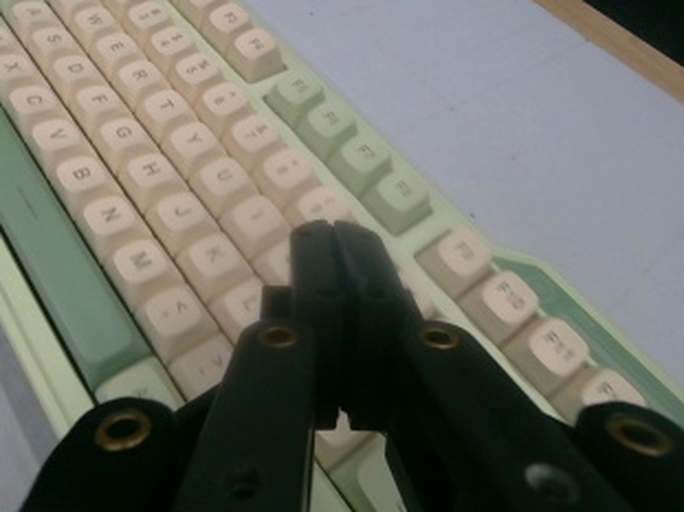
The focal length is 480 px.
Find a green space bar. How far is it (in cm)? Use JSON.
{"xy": [89, 317], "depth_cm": 12.7}
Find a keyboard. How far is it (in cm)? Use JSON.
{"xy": [135, 137], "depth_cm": 16.2}
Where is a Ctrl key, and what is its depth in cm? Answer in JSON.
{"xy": [599, 385], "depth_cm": 13.0}
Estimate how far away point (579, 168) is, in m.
0.246
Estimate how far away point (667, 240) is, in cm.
22.8
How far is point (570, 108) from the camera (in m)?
0.273
